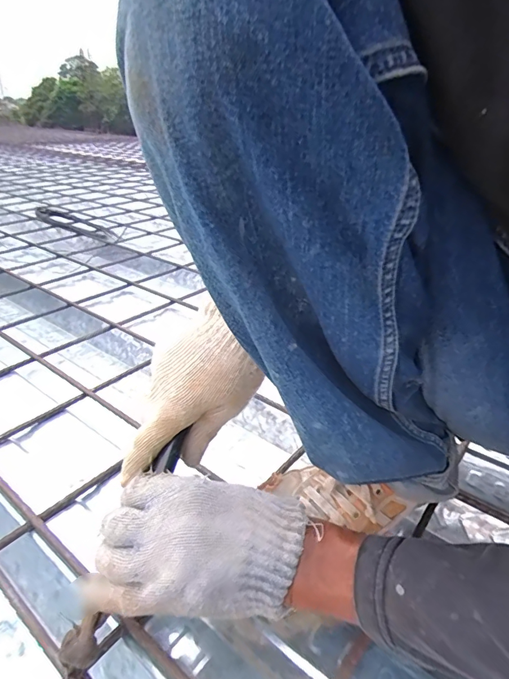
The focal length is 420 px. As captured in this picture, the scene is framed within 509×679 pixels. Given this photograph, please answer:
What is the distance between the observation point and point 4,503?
0.422 metres

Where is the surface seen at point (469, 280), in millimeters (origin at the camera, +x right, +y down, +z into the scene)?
(124, -34, 245)

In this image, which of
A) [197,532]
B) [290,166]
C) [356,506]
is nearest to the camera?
[290,166]

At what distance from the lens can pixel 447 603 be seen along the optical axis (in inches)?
8.94

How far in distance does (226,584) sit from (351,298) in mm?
199

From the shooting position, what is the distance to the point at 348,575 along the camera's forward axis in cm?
26.5

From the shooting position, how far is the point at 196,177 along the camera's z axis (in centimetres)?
17.8

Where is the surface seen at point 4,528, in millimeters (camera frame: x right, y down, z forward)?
(-257, 194, 433)

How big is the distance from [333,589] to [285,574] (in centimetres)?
3.2

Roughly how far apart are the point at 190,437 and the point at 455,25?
317 millimetres

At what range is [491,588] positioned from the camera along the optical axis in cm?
21.9

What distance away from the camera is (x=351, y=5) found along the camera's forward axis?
0.150 m

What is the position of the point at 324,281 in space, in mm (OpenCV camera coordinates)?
(33, -28, 200)

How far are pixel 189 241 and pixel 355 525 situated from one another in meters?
0.275

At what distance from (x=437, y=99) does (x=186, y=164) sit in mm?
104

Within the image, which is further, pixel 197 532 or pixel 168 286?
pixel 168 286

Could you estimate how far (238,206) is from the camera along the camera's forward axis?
0.192 meters

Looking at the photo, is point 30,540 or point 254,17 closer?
point 254,17

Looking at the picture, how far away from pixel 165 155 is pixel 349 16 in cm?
8.6

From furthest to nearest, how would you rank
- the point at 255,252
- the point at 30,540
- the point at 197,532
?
the point at 30,540 → the point at 197,532 → the point at 255,252

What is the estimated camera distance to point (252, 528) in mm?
284

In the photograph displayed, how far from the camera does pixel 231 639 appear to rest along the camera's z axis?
1.097ft
